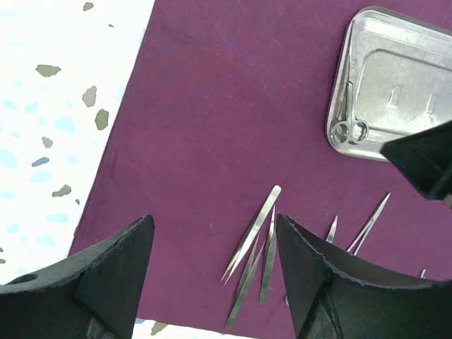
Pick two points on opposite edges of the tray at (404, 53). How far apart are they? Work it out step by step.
True size: about 16.9 cm
Edge pixels: (380, 159), (411, 18)
Size in the image = sqrt((411 - 380)^2 + (159 - 18)^2) = 144 px
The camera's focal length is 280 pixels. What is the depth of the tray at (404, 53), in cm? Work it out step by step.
Depth = focal length * true size / size in the image = 280 * 16.9 / 144 = 32.9 cm
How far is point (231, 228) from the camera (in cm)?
31.9
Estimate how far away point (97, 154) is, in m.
0.266
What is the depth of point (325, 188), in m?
0.340
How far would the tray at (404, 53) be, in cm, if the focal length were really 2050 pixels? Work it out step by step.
Depth = focal length * true size / size in the image = 2050 * 16.9 / 144 = 240.6 cm
